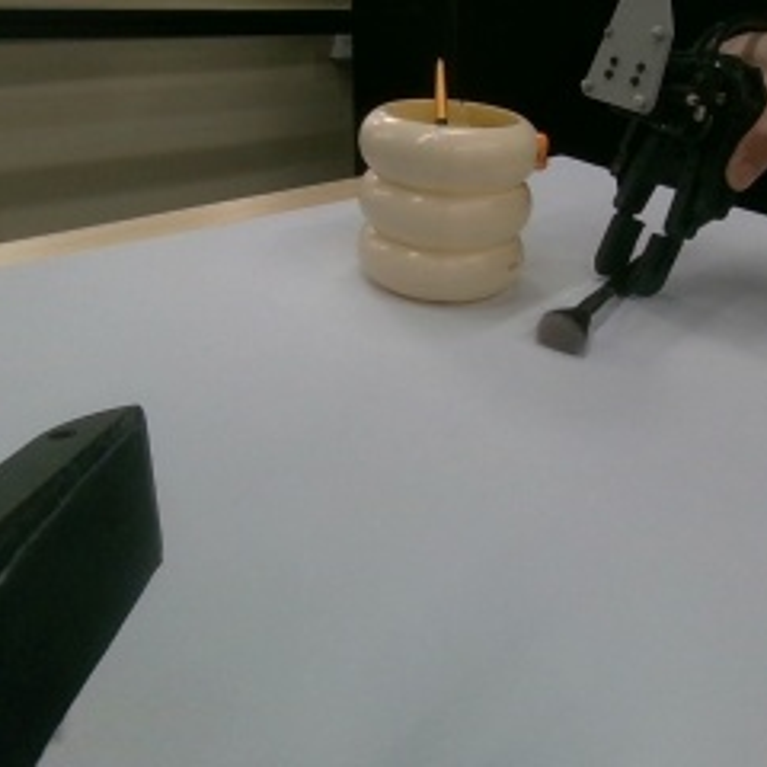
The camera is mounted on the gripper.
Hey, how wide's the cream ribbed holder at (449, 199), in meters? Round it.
0.10 m

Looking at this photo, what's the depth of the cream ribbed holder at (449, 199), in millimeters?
371 mm

